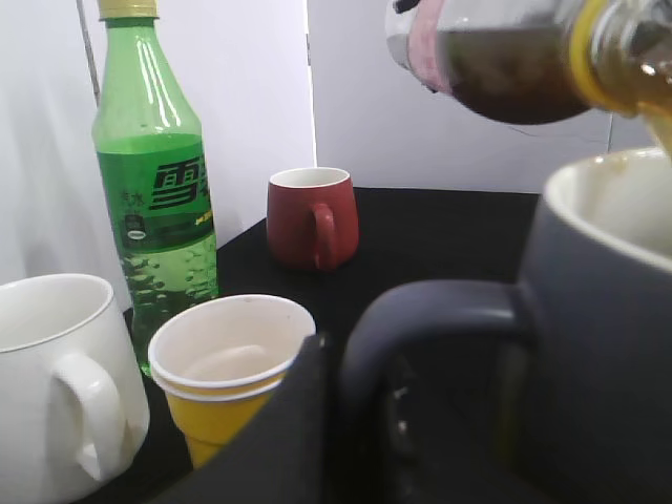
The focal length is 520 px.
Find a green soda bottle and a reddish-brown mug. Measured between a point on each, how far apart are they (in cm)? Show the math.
Green soda bottle: pixel (159, 179), depth ≈ 29.4 cm
Reddish-brown mug: pixel (310, 219), depth ≈ 46.1 cm
Difference in the image plane ≈ 7.9 cm
Depth difference = 46.1 − 29.4 = 16.7 cm
Straight-line distance = √(difference in the image plane² + depth difference²) = √(7.9² + 16.7²) = 18.5 cm
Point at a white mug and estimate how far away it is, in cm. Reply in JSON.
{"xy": [58, 379], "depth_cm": 24.1}
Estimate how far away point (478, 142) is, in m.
0.680
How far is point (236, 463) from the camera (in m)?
0.063
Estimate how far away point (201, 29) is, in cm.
50.5
